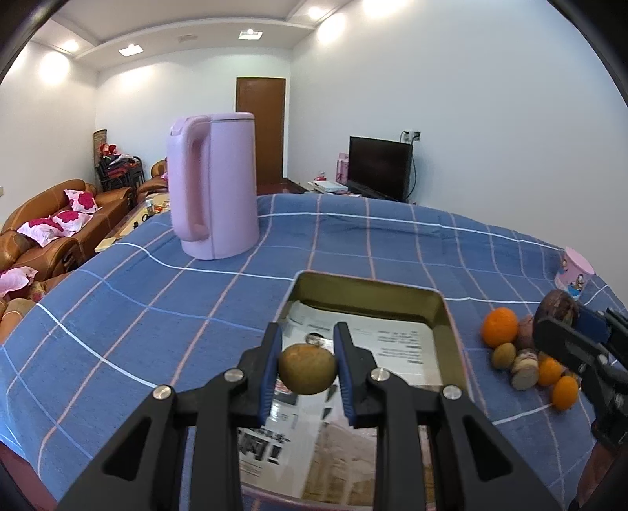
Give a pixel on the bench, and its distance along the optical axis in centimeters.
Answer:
(137,314), 22.0 centimeters

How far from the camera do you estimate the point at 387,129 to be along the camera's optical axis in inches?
65.72

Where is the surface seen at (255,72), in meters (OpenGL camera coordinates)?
(-0.888, 3.358, -3.035)

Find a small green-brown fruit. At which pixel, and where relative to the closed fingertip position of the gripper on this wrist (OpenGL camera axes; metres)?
(504,355), offset (0.196, -0.051, -0.037)

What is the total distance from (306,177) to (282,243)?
3.312 metres

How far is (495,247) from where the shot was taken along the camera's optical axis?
371 mm

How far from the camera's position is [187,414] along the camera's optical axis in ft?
0.204

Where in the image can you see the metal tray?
[441, 310]

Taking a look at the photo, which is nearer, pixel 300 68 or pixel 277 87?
pixel 300 68

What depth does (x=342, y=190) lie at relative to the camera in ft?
6.708

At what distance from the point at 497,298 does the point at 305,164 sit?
11.381ft

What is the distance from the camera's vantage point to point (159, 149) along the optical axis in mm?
3033

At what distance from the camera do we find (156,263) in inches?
12.04

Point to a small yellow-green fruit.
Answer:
(308, 367)

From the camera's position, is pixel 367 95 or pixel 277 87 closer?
pixel 367 95

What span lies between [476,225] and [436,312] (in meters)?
0.305

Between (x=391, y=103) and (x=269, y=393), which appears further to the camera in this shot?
(x=391, y=103)

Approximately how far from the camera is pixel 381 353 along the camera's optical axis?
0.675ft

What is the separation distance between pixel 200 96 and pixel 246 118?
13.317 feet

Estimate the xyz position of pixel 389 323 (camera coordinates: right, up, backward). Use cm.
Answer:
(8.6, -5.7, -23.8)

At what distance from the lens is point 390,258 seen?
1.193 feet
